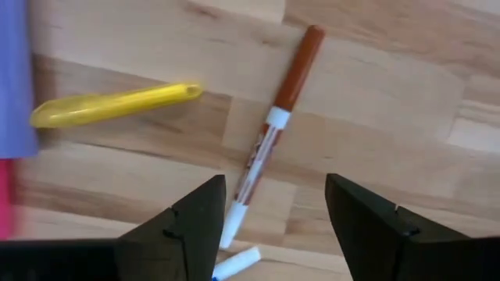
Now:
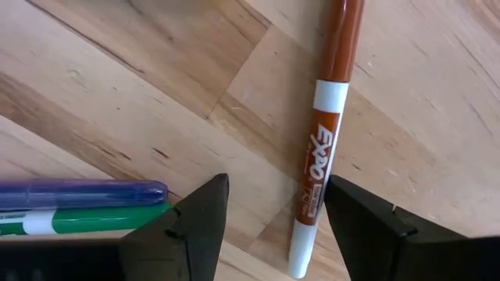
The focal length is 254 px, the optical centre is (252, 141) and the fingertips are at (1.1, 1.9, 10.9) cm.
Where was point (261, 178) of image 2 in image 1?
[269, 192]
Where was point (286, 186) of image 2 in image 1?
[289, 190]
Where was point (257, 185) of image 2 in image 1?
[269, 197]
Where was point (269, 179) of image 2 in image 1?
[275, 190]
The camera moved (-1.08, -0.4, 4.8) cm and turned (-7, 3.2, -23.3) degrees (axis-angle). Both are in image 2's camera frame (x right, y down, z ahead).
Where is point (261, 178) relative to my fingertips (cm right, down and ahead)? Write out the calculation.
In image 1: (269, 192)
Lens distortion: small
With the camera's turn undone = (269, 192) rotated by (7, -3.2, 23.3) degrees = (240, 161)
Shift in x = 240 - 261 = -21 px
Pixels from centre = 240 - 252 = -12 px
Depth = (focal length * move right - pixels from centre * move ahead) / shift = (254 * (-1.08) - (-12) * 4.8) / (-21) = (-274.32 - (-57.6)) / (-21) = -216.72 / (-21) = 10.3 cm
Right of the camera = (x - centre x) * depth / focal length = (261 - 252) * 10.3 / 254 = 0.4 cm
Down from the camera = (y - centre y) * depth / focal length = (178 - 141) * 10.3 / 254 = 1.5 cm
From the fingertips = (right, down, depth) - fingertips = (0.4, 1.5, 10.3) - (1.1, 1.9, 10.9) = (-0.7, -0.4, -0.6) cm
Between the fingers? yes
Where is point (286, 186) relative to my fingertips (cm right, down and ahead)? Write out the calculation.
In image 1: (289, 190)
Lens distortion: small
With the camera's turn undone = (289, 190) rotated by (7, -3.2, 23.3) degrees = (259, 167)
Shift in x = 259 - 286 = -27 px
Pixels from centre = 259 - 252 = 7 px
Depth = (focal length * move right - pixels from centre * move ahead) / shift = (254 * (-1.08) - 7 * 4.8) / (-27) = (-274.32 - 33.6) / (-27) = -307.92 / (-27) = 11.4 cm
Right of the camera = (x - centre x) * depth / focal length = (286 - 252) * 11.4 / 254 = 1.5 cm
Down from the camera = (y - centre y) * depth / focal length = (186 - 141) * 11.4 / 254 = 2.0 cm
From the fingertips = (right, down, depth) - fingertips = (1.5, 2.0, 11.4) - (1.1, 1.9, 10.9) = (0.4, 0.1, 0.5) cm
Between the fingers? yes
